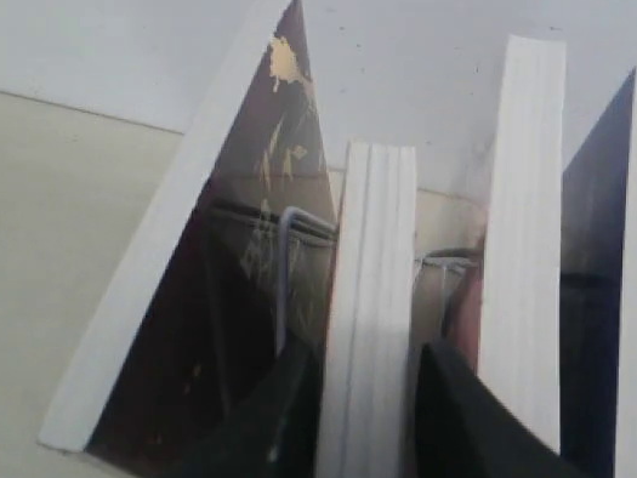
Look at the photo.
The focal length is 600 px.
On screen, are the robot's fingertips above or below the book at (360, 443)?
above
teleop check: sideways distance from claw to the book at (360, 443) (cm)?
left: 0.2 centimeters
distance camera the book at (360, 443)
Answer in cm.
10.6 centimeters
